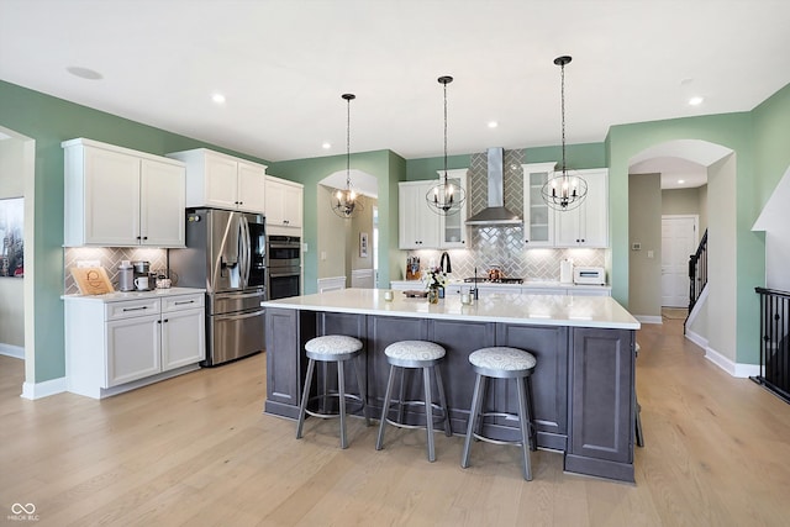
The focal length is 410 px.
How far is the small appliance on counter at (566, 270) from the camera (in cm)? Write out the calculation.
Edge pixels: (566, 258), (566, 283)
Physical size ≈ 34.2 cm
Size in the image = 283 - 258 = 25 px
Depth = focal length * physical size / size in the image = 410 * 34.2 / 25 = 560.9 cm
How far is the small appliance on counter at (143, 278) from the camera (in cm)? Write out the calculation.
Edge pixels: (144, 260), (144, 291)
Physical size ≈ 32.8 cm
Size in the image = 291 - 260 = 31 px
Depth = focal length * physical size / size in the image = 410 * 32.8 / 31 = 433.8 cm
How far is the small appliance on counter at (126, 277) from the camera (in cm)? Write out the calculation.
Edge pixels: (126, 260), (126, 291)
Physical size ≈ 32.9 cm
Size in the image = 291 - 260 = 31 px
Depth = focal length * physical size / size in the image = 410 * 32.9 / 31 = 435.1 cm
